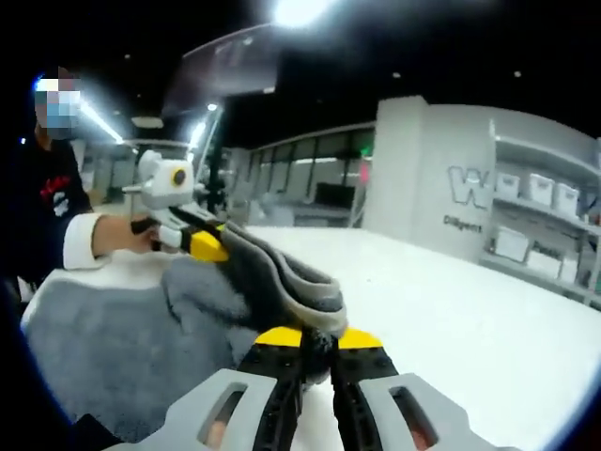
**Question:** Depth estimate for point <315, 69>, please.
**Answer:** 2133 mm

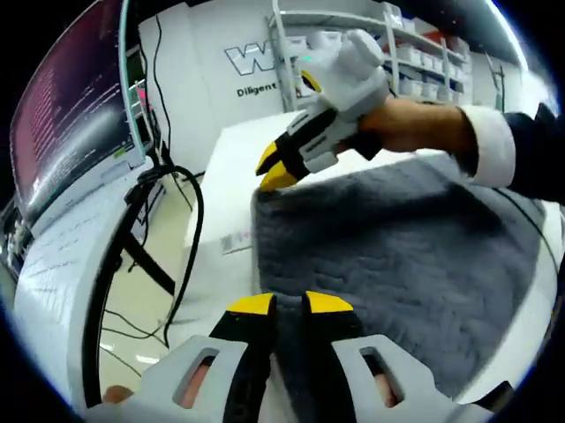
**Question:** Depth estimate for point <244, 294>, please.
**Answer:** 166 mm

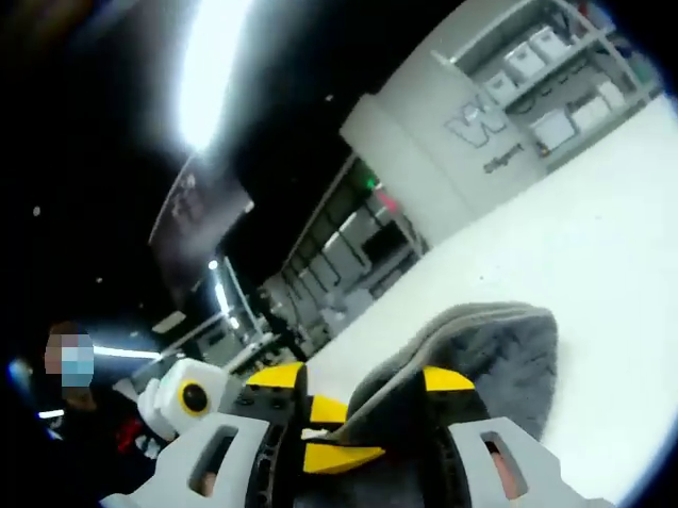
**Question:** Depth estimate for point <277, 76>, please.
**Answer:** 1629 mm

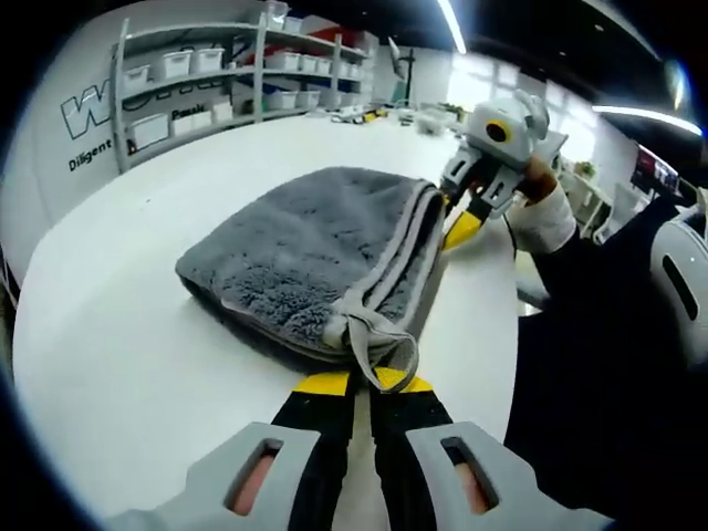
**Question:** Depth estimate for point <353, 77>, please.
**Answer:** 3168 mm

